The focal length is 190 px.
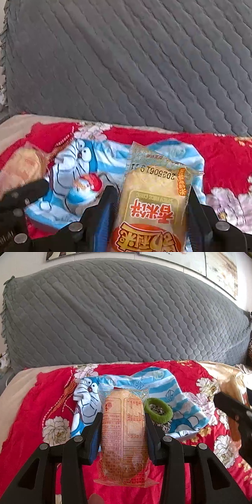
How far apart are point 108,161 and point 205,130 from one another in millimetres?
356

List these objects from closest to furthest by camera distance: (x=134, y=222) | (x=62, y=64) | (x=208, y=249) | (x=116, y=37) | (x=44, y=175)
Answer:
(x=208, y=249) < (x=134, y=222) < (x=44, y=175) < (x=116, y=37) < (x=62, y=64)

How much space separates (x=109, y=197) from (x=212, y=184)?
33.5 cm

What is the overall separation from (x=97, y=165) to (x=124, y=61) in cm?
35.2

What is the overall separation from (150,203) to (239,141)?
19.22 inches

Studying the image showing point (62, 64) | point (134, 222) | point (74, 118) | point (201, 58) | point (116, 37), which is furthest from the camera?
point (74, 118)

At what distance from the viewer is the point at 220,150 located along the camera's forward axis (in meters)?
0.442

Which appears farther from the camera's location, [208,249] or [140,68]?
[140,68]

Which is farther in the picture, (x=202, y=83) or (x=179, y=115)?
(x=179, y=115)

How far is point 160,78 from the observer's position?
58.9cm

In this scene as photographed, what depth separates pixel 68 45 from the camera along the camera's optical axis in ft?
2.048

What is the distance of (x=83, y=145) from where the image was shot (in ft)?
1.473

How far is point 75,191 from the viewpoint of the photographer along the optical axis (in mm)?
298

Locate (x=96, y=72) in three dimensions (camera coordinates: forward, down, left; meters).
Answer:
(0.635, -0.184, 0.104)

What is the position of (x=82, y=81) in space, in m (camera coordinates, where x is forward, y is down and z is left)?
(0.657, -0.158, 0.158)

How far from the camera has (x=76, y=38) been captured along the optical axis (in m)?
0.610

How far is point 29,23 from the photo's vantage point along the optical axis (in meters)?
0.629

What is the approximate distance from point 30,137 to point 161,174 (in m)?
0.551

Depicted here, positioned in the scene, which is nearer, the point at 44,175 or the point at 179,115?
the point at 44,175

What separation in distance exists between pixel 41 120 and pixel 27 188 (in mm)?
585

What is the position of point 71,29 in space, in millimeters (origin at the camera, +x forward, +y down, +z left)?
(603, -351, 205)

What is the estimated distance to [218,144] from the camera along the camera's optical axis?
1.540 feet

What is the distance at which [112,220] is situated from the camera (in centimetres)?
9.2
